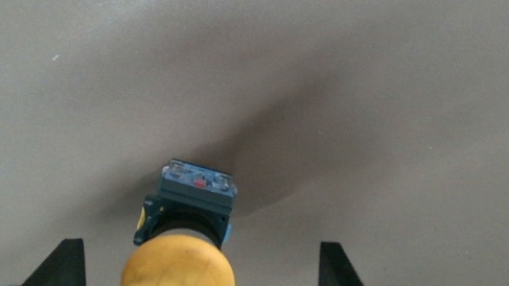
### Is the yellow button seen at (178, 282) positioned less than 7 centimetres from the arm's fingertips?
yes

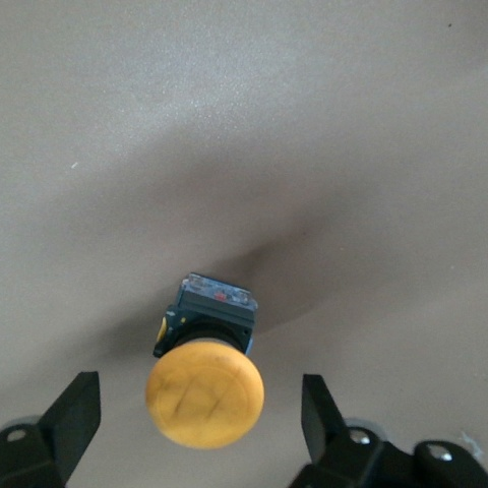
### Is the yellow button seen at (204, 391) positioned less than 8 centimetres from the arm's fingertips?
yes

